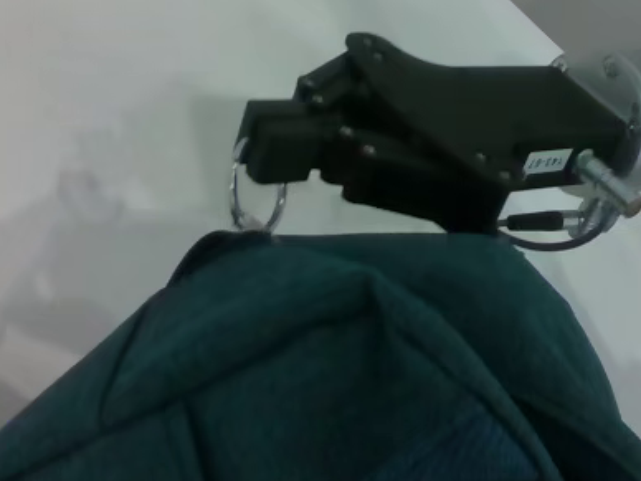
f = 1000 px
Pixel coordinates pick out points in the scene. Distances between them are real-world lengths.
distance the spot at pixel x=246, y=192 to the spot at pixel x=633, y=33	138.7 cm
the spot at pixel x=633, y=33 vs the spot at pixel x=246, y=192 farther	the spot at pixel x=633, y=33
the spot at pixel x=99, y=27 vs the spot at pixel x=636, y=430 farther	the spot at pixel x=636, y=430
